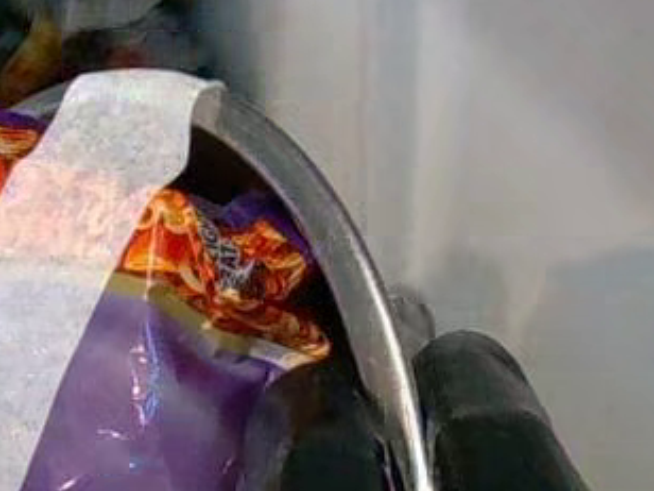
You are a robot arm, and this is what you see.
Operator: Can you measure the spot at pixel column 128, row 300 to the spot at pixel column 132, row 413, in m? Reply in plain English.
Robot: Somewhere around 0.014 m.
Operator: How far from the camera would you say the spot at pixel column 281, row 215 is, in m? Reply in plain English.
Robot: 0.112 m from the camera.
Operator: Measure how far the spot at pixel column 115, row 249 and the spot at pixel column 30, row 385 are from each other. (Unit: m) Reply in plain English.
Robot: The distance is about 0.022 m.
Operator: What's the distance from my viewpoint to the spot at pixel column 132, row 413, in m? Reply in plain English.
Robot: Maybe 0.105 m.
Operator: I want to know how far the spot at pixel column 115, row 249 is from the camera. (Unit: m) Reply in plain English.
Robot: Roughly 0.113 m from the viewpoint.
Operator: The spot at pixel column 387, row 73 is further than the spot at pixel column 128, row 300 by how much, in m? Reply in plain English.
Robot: Just about 0.381 m.
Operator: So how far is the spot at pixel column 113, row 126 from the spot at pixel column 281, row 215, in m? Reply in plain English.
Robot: About 0.032 m, straight-line.
